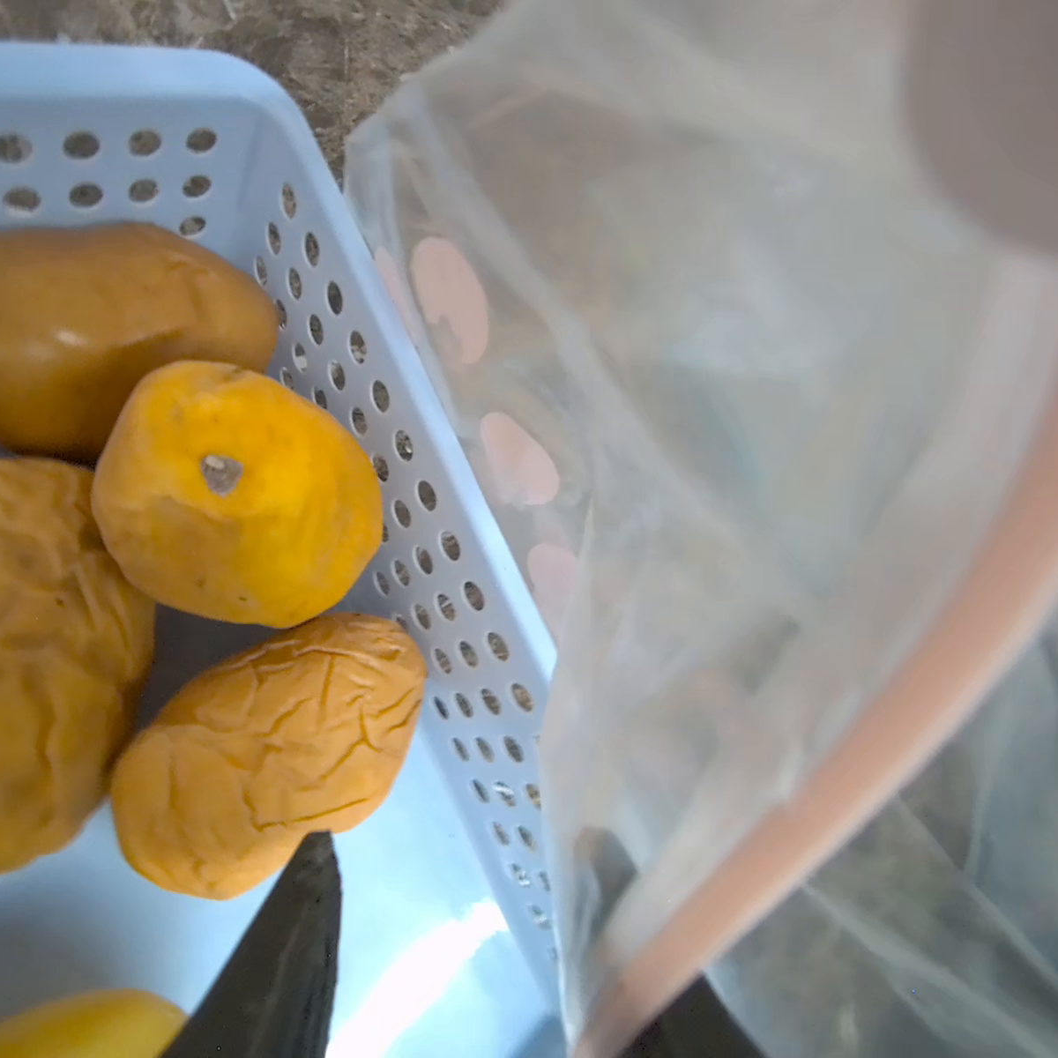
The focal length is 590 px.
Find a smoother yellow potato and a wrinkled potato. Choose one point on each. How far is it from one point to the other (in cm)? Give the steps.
Smoother yellow potato: at (235, 490), depth ≈ 11.9 cm
Wrinkled potato: at (0, 629), depth ≈ 12.4 cm
Gap in the image plane ≈ 5.8 cm
Depth gap = 12.4 - 11.9 = 0.5 cm
Distance = √(gap in the image plane² + depth gap²) = √(5.8² + 0.5²) = 5.8 cm
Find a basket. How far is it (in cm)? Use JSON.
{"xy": [0, 134], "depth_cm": 13.1}
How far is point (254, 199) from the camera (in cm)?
17.2
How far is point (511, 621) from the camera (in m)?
0.156
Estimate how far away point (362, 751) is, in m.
0.156
